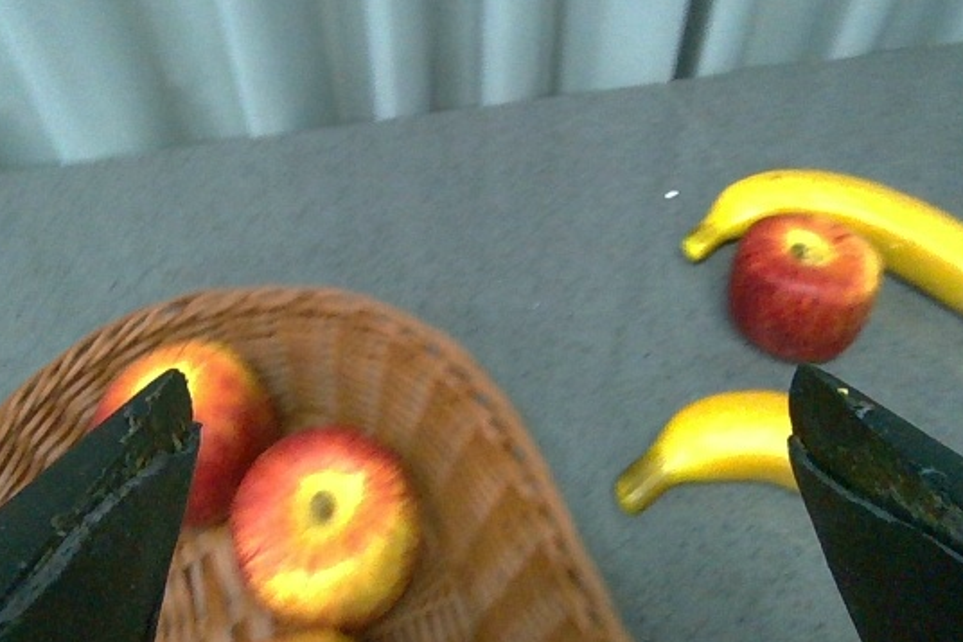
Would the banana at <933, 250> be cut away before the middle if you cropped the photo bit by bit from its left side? No.
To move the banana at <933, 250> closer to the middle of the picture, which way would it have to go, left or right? Left.
